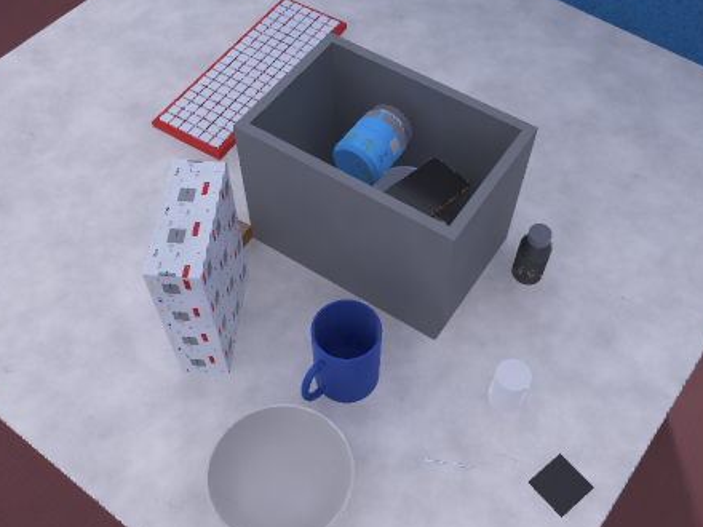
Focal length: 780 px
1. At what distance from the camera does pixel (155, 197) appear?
The estimated depth of pixel (155, 197) from the camera is 1148 millimeters.
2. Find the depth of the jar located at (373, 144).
The z-distance from the camera to the jar located at (373, 144) is 971 millimeters.
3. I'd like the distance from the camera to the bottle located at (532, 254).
The distance between the lens and the bottle located at (532, 254) is 1009 millimeters.
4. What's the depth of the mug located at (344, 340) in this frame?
Measured from the camera, the mug located at (344, 340) is 992 millimeters away.
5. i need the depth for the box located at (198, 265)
The box located at (198, 265) is at a depth of 809 millimeters.
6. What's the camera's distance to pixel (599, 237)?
Pixel (599, 237) sits 1108 millimeters from the camera.
